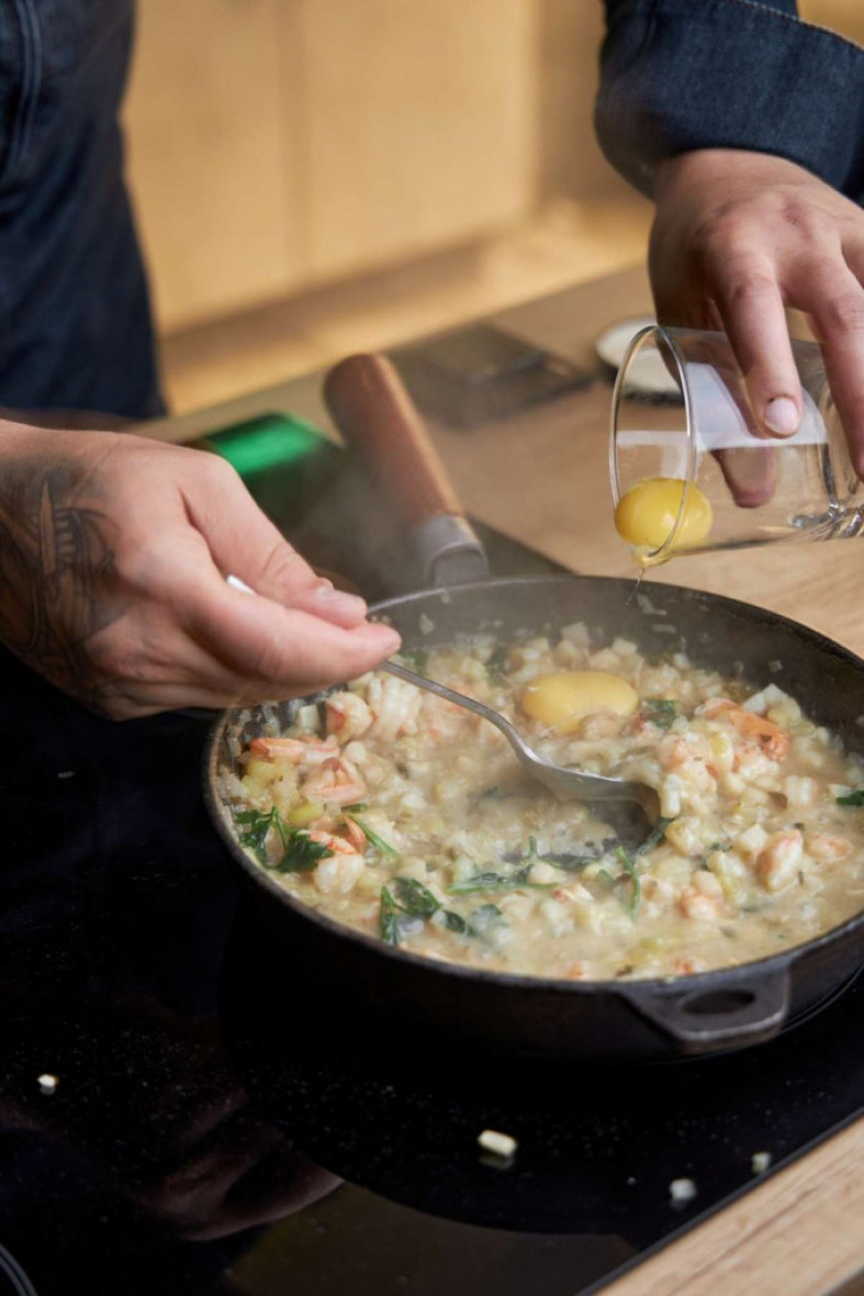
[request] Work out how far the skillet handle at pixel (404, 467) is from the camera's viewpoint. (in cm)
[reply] 99.7 cm
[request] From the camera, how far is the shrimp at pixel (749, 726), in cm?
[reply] 87.1 cm
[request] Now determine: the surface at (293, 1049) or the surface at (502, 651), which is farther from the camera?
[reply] the surface at (502, 651)
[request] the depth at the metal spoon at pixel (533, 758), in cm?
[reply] 85.3 cm
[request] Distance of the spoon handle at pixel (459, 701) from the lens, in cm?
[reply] 85.6 cm
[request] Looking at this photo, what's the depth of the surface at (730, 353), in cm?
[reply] 83.8 cm
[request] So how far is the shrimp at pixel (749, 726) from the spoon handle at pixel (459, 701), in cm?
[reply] 11.1 cm
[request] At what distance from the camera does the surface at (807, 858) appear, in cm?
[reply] 80.4 cm
